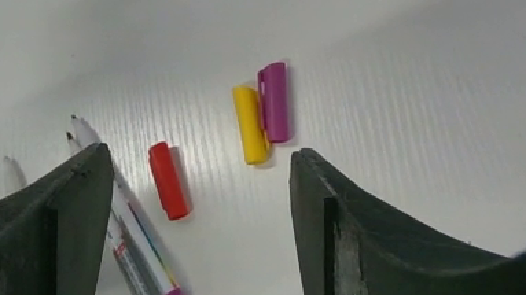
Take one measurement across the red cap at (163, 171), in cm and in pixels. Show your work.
True size ≈ 4.2 cm
Edge pixels: (155, 145), (179, 218)
Size in pixels = √((179 − 155)² + (218 − 145)²) = 77 px
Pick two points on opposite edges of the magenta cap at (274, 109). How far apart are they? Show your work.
True size ≈ 4.1 cm
Edge pixels: (272, 64), (277, 142)
Size in pixels = √((277 − 272)² + (142 − 64)²) = 78 px
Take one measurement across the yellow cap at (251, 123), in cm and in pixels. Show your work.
True size ≈ 4.0 cm
Edge pixels: (245, 87), (259, 163)
Size in pixels = √((259 − 245)² + (163 − 87)²) = 77 px
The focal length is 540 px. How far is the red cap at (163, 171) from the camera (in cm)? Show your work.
Depth = focal length × true size / size in pixels = 540 × 4.2 / 77 = 29.5 cm
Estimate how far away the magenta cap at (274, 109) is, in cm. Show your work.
Depth = focal length × true size / size in pixels = 540 × 4.1 / 78 = 28.4 cm
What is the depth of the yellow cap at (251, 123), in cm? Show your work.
Depth = focal length × true size / size in pixels = 540 × 4.0 / 77 = 28.1 cm
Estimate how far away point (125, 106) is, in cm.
32.4
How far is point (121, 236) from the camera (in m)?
0.294
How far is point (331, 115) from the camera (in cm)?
27.3
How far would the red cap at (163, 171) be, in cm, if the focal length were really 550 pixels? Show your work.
Depth = focal length × true size / size in pixels = 550 × 4.2 / 77 = 30.0 cm
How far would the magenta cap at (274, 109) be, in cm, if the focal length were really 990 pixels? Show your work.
Depth = focal length × true size / size in pixels = 990 × 4.1 / 78 = 52.0 cm
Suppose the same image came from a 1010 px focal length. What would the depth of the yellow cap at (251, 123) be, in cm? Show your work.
Depth = focal length × true size / size in pixels = 1010 × 4.0 / 77 = 52.5 cm
